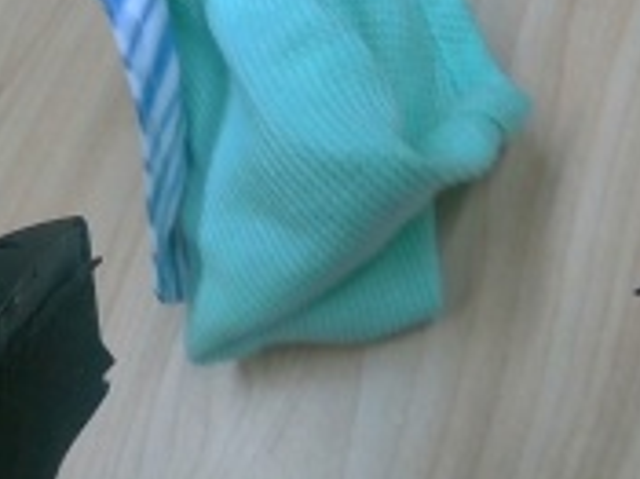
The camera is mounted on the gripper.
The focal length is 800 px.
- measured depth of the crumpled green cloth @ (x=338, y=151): 17.0 centimetres
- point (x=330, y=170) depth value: 17.1 centimetres
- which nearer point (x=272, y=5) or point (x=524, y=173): point (x=272, y=5)
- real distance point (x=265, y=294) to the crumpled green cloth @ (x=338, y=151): 4.0 centimetres
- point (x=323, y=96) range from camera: 17.5 centimetres
